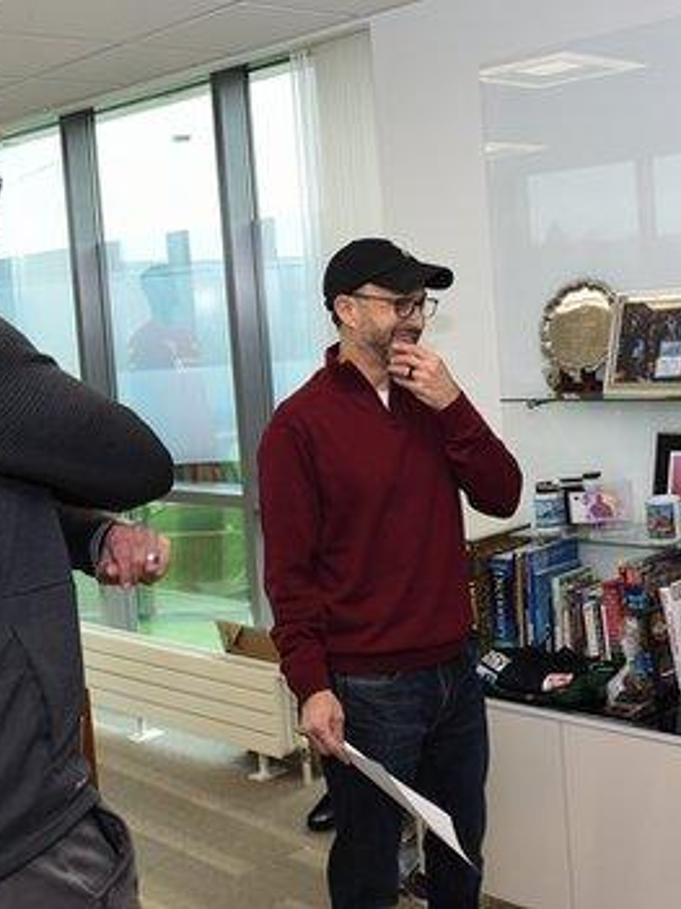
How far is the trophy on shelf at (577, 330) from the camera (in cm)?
338.5
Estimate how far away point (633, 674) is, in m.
3.11
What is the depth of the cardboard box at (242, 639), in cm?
471.1
